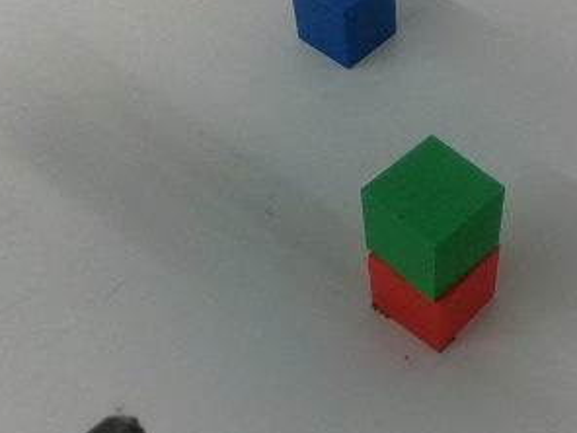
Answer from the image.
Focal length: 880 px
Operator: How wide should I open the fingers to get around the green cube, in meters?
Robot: 0.066 m.
